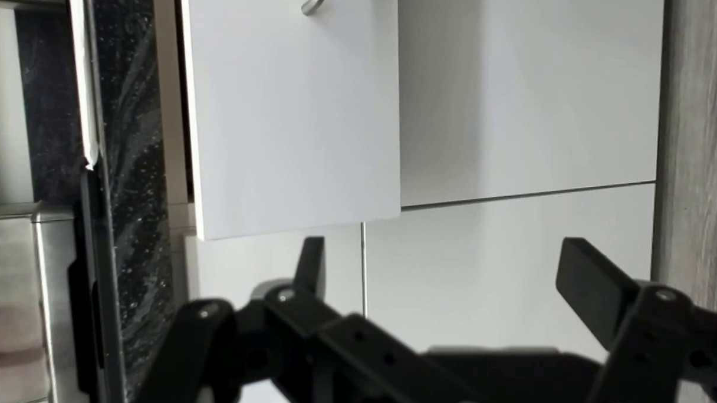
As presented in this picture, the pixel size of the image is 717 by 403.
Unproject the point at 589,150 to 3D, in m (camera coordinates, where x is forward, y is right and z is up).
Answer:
(0.614, 0.328, 0.072)

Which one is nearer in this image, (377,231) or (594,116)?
(377,231)

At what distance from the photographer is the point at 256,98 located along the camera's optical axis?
0.929ft

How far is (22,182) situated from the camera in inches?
28.94

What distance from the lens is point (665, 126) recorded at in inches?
30.20

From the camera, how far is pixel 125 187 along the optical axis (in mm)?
288

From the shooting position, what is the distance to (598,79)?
62.0 cm

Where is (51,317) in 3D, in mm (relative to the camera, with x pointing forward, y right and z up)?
(680, -483, -182)

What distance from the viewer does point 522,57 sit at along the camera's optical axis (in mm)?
518

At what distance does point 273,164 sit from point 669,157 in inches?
30.68

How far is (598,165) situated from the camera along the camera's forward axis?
62.8cm

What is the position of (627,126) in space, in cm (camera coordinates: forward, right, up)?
(66.8, 41.5, 11.6)

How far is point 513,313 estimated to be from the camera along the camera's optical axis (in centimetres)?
53.2

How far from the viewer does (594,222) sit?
0.614 meters

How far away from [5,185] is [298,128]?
693 millimetres

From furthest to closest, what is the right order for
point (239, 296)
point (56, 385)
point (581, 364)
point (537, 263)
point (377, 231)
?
point (56, 385) > point (537, 263) > point (377, 231) > point (239, 296) > point (581, 364)

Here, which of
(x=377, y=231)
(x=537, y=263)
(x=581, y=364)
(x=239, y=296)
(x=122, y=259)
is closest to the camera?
(x=581, y=364)

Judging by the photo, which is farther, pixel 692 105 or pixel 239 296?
pixel 692 105

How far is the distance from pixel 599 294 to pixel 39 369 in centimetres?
83.4

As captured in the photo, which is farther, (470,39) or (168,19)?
(470,39)

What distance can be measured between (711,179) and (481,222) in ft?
1.785

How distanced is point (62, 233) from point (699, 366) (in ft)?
2.616

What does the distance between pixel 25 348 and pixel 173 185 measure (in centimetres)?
59.4
